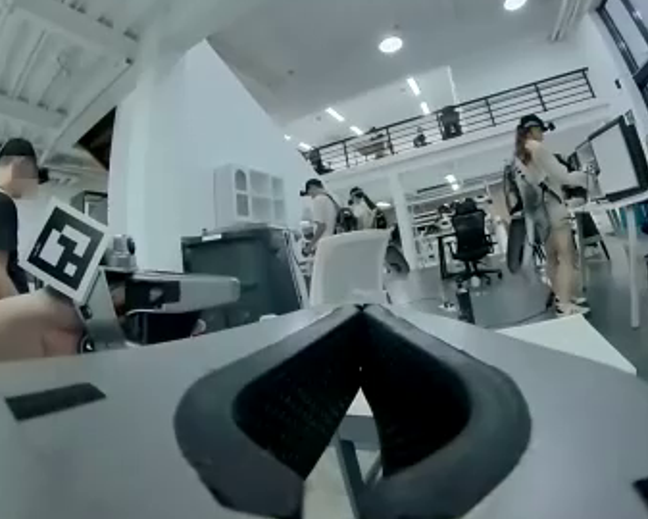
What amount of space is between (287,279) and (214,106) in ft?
8.247

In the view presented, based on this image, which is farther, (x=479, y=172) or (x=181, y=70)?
(x=479, y=172)

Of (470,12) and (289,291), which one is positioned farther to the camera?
(470,12)

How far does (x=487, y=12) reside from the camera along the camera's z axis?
402.2 cm

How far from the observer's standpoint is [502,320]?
220.8 cm

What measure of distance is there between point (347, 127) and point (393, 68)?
1.886m

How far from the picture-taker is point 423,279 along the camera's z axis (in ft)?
15.932

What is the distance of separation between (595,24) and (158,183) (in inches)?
296.68

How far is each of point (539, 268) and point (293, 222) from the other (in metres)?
3.435

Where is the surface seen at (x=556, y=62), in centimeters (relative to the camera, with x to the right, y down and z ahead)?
(529.8, -409.6, 428.2)

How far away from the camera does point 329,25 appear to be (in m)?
4.431

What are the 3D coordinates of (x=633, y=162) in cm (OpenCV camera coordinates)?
(173.4, -40.0, 105.5)

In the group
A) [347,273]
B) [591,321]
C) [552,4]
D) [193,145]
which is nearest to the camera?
[347,273]

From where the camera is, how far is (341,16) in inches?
165.49

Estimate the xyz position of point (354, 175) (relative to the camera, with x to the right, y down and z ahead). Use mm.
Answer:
(725, -1981, 6777)

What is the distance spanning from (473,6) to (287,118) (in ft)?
15.891

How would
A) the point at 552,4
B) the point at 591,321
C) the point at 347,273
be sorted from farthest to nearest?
1. the point at 552,4
2. the point at 591,321
3. the point at 347,273

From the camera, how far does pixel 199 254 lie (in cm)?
179.4

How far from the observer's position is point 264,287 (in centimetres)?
172.4

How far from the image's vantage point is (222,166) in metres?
3.131

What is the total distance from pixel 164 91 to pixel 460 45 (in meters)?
6.607

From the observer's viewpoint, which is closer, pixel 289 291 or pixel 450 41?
pixel 289 291

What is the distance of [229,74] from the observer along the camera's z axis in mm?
3341
